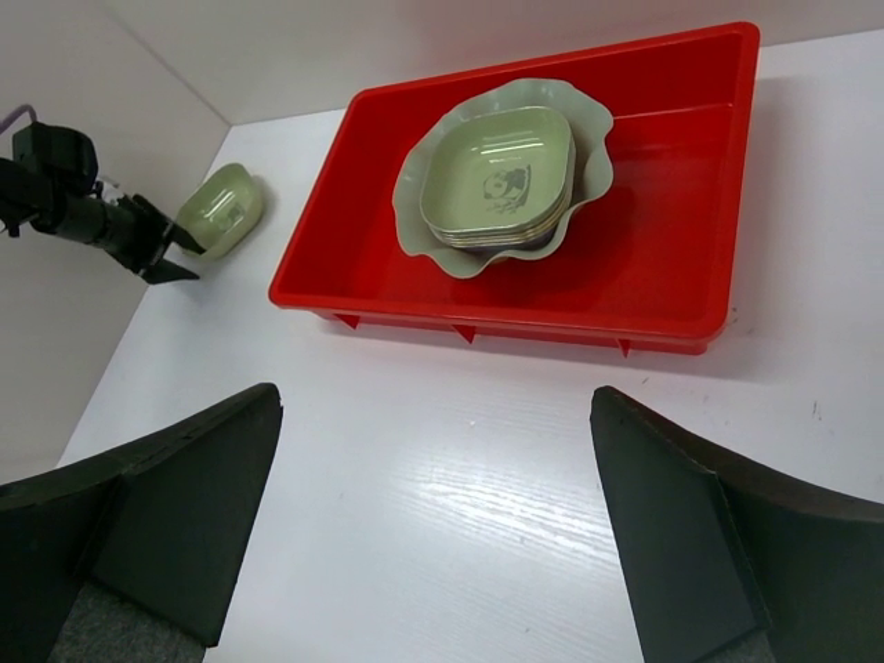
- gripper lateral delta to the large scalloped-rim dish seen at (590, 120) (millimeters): 128 right
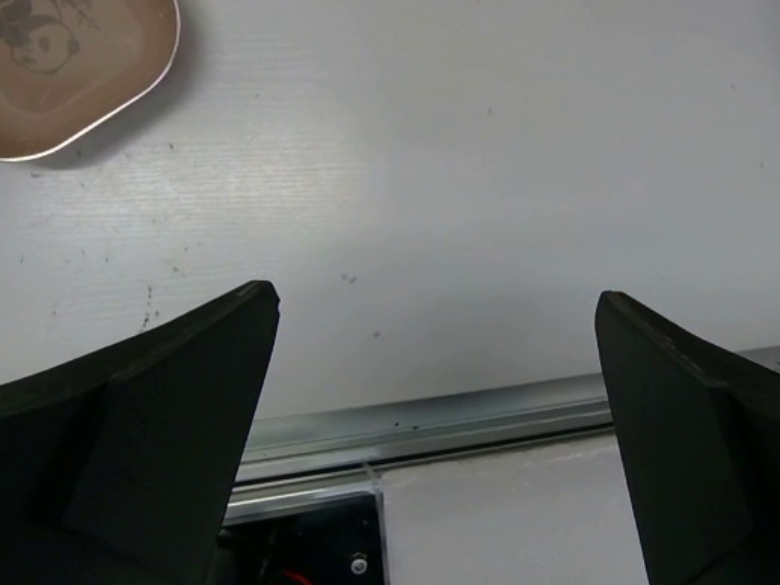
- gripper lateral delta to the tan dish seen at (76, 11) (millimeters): 216 left
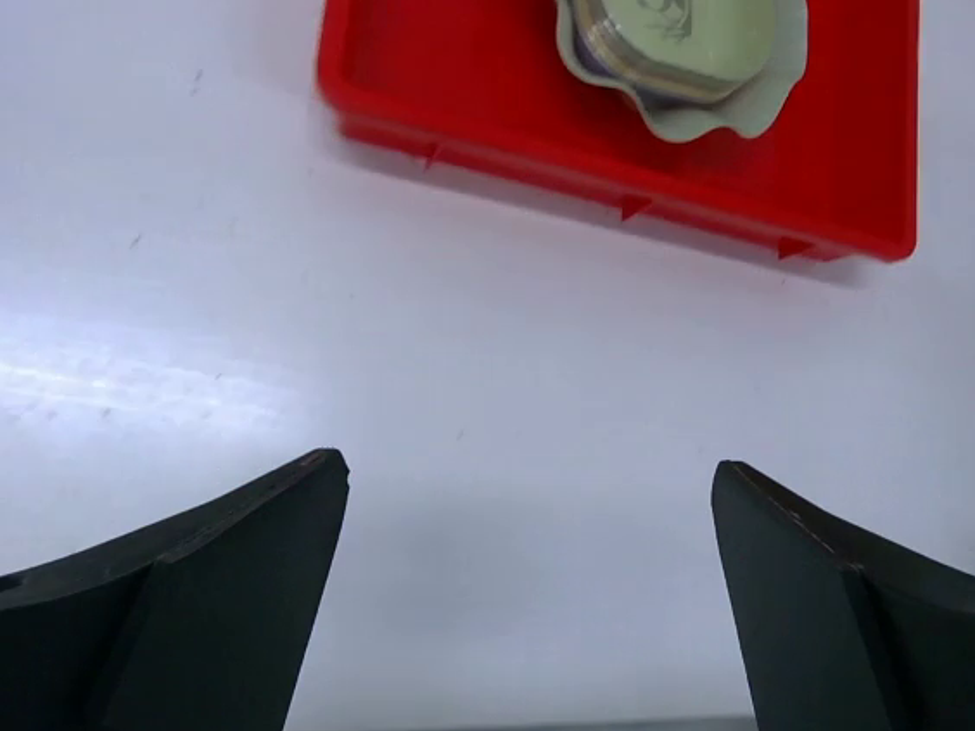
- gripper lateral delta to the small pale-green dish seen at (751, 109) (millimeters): 146 right
